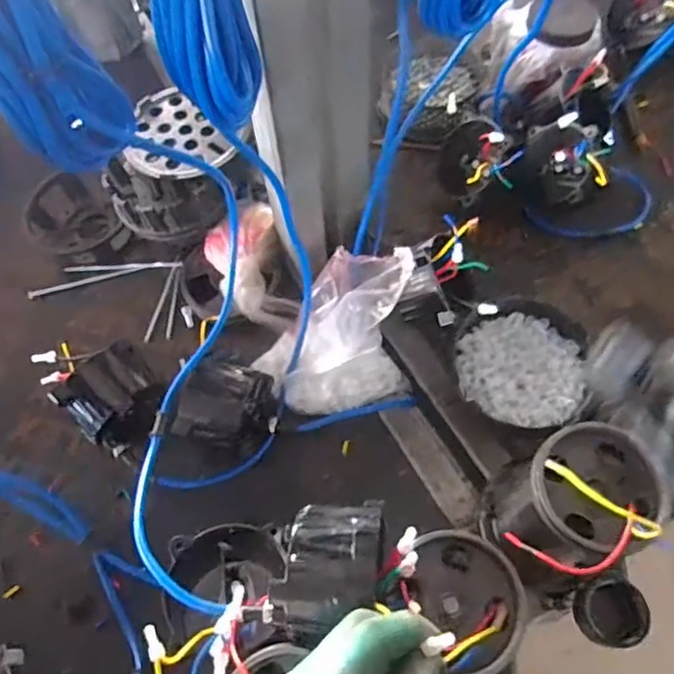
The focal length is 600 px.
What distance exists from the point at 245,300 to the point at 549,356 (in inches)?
12.97

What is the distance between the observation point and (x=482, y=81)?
0.80 meters

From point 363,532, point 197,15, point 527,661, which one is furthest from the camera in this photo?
point 527,661

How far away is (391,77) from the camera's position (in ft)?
2.69

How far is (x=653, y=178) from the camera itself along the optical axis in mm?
767

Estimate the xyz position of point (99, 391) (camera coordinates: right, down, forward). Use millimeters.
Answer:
(-228, 52, 574)

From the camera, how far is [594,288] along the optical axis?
2.314ft

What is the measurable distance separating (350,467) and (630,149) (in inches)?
21.90

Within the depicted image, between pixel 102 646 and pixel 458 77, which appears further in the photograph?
pixel 458 77

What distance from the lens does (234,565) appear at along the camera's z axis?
50.1 centimetres

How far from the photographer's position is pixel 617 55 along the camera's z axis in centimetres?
86.8

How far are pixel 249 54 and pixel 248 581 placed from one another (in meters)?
0.40

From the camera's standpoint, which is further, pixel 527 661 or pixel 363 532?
pixel 527 661

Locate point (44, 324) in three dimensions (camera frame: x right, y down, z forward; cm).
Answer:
(-35.1, -1.5, 71.6)

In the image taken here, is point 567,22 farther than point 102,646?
Yes

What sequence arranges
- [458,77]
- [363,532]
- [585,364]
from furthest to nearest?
[458,77], [585,364], [363,532]

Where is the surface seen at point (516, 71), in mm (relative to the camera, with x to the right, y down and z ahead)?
(230, -340, 766)

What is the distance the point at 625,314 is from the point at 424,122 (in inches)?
13.70

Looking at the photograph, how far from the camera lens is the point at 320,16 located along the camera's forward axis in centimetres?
41.3

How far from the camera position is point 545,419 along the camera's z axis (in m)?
0.60

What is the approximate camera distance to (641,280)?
0.70 m

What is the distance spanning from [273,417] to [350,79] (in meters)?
0.33

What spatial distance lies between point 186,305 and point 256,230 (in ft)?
0.40
